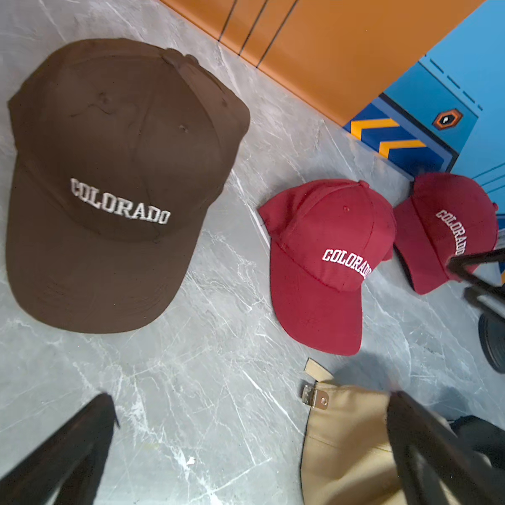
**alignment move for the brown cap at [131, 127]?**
Left 8.4 cm and up 6.9 cm.

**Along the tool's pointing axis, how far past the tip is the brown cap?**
About 14.8 cm.

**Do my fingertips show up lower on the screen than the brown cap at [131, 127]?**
Yes.

